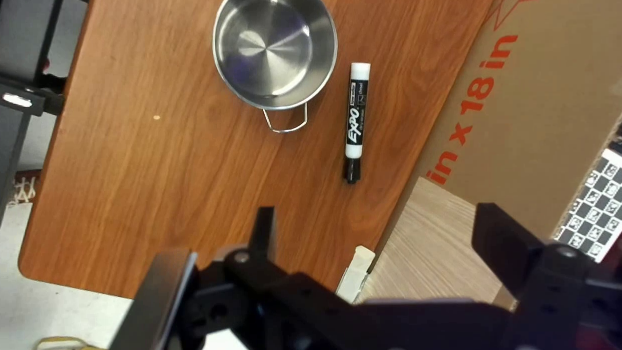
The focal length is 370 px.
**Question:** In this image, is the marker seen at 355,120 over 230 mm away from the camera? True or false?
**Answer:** true

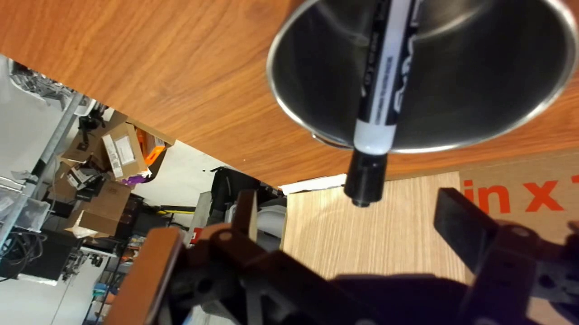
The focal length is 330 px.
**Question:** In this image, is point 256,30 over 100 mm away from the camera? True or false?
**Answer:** true

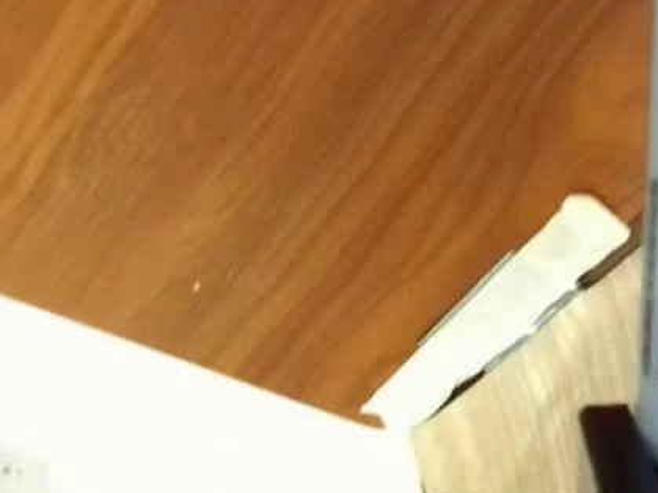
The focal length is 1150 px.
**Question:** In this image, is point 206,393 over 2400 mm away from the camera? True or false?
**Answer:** false

